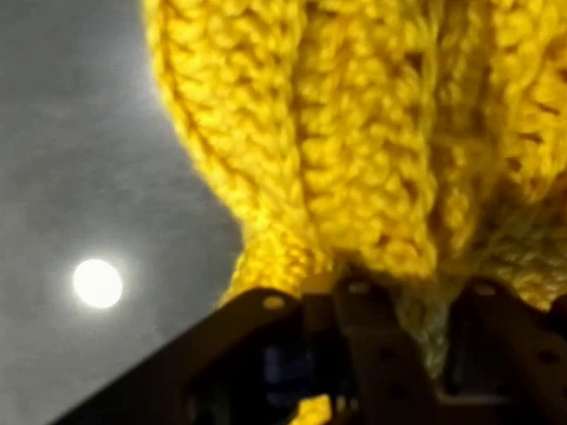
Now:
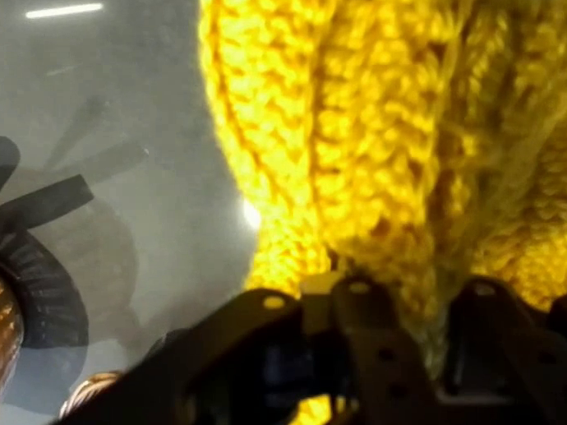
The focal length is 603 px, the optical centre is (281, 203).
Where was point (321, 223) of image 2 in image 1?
moved
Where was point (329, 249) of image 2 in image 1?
moved
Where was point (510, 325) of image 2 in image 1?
on the gripper
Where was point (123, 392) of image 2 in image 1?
on the gripper
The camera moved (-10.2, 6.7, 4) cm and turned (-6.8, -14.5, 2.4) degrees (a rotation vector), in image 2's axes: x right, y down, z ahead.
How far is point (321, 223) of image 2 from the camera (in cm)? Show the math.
Same point in image 1: it moved, so can't triangulate
Depth by eye ≈ 13.8 cm
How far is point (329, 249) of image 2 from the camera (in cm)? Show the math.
Same point in image 1: it moved, so can't triangulate
Depth by eye ≈ 13.9 cm
